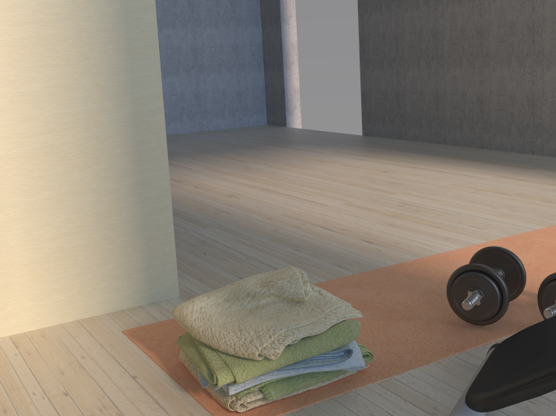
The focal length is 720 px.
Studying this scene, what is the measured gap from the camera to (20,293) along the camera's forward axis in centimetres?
217

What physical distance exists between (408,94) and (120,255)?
170 inches

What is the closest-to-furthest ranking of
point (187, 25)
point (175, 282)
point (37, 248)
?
point (37, 248) → point (175, 282) → point (187, 25)

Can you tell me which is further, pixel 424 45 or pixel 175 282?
pixel 424 45

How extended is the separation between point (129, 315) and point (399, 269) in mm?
931

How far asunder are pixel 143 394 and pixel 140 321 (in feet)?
1.65

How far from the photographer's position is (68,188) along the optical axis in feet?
7.17

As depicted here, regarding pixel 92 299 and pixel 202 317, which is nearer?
pixel 202 317

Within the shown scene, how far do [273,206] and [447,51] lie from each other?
2.62m

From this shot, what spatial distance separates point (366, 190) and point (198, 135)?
3.85 m

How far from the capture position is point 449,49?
5.61 metres

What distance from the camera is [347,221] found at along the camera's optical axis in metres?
3.33

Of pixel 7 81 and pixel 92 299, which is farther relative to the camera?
pixel 92 299

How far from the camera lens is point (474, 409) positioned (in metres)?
1.35

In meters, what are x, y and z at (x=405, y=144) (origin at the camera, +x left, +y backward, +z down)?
(-1.07, -5.98, -0.53)

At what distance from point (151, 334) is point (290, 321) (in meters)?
0.59

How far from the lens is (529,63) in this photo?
4940 millimetres

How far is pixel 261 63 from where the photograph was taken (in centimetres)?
828

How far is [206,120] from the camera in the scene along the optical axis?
317 inches

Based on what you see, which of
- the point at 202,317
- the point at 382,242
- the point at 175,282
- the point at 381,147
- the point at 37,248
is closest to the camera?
the point at 202,317

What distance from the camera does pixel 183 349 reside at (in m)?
1.76

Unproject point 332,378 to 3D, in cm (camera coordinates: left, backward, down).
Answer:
(-13, -170, 40)

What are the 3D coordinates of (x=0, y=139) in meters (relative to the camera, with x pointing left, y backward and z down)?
(0.77, -2.07, -0.19)
